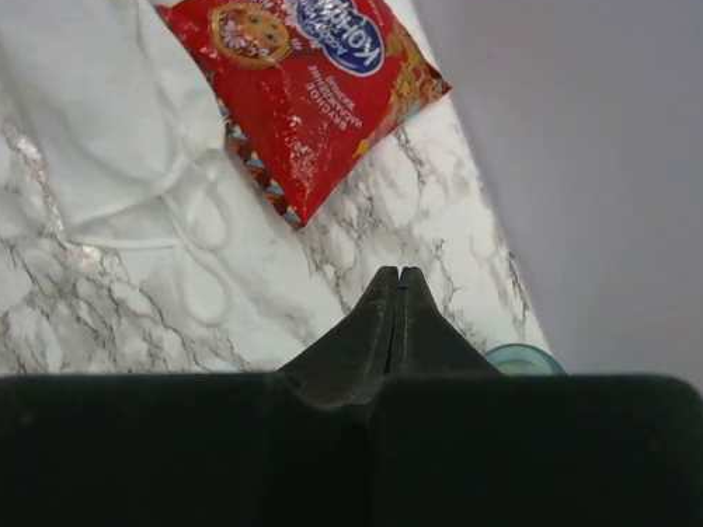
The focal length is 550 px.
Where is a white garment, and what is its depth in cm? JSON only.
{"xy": [118, 105], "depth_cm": 44.6}
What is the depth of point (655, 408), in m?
0.033
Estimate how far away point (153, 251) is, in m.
0.441
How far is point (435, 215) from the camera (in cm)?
59.2
